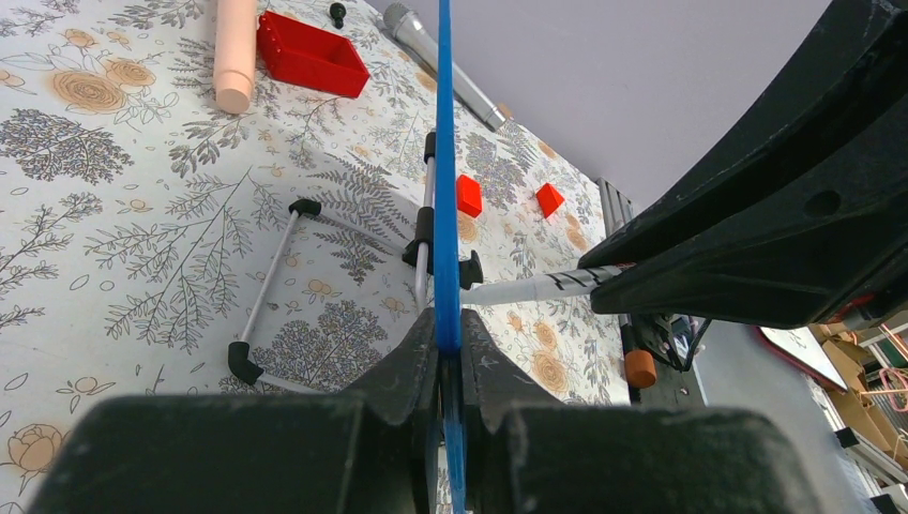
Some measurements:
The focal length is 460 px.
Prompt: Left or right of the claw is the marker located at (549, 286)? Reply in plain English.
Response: Easy: right.

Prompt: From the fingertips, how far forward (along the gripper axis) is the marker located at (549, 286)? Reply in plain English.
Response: 0.9 inches ahead.

